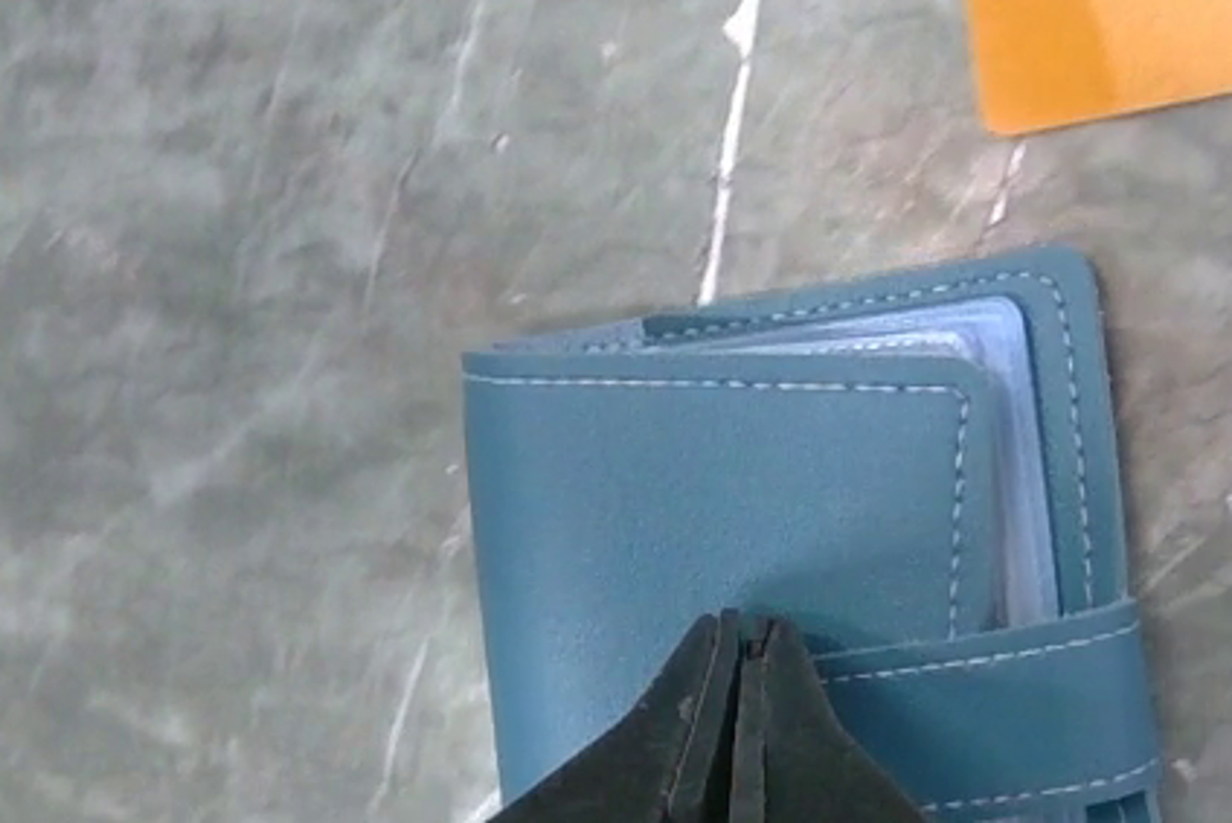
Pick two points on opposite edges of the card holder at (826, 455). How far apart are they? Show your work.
Real size ≈ 7.8 cm
Edge pixels: (486, 649), (1125, 562)
Apparent size = √((1125 - 486)² + (649 - 562)²) = 645 px
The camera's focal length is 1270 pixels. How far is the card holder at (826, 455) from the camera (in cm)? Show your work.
Distance from the camera = focal length × real size / apparent size = 1270 × 7.8 / 645 = 15.4 cm
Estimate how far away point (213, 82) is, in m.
0.176
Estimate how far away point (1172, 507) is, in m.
0.146
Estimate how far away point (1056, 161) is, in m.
0.145
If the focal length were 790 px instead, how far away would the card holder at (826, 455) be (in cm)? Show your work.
Distance from the camera = focal length × real size / apparent size = 790 × 7.8 / 645 = 9.6 cm
